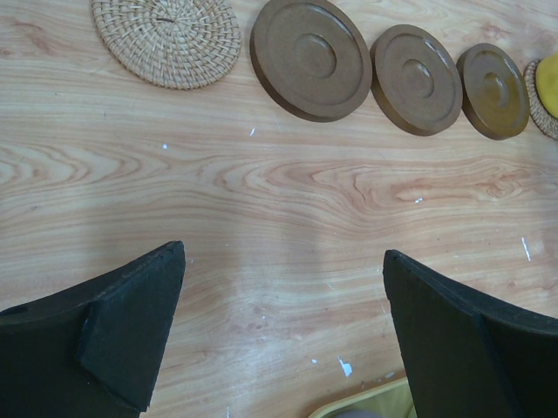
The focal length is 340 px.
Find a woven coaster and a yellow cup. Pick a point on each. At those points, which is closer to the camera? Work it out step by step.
Woven coaster: at (177, 43), depth ≈ 23.6 cm
Yellow cup: at (543, 82), depth ≈ 39.9 cm
Comparison: 23.6 < 39.9
Closer: woven coaster
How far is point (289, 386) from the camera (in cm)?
23.6
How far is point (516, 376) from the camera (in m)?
0.064
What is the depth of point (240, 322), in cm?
22.9
